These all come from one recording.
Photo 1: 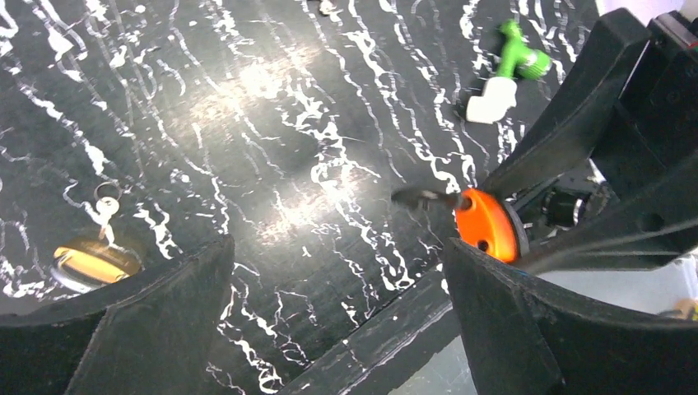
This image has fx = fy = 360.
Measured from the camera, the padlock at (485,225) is 0.194 m away.
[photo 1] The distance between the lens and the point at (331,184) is 0.443 m.
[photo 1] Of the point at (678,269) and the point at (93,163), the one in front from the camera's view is the point at (93,163).
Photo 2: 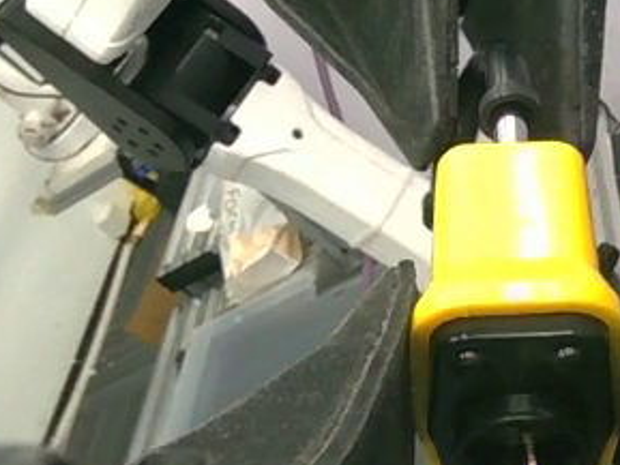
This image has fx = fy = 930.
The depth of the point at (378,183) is 0.566 m.
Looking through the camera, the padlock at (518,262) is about 0.120 m away.
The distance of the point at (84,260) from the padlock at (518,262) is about 3.143 m.
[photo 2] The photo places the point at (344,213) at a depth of 0.565 m.
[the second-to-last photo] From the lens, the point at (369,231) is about 0.470 m away.
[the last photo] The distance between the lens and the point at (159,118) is 0.537 m.
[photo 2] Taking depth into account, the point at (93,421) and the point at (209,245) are 1.700 m apart.
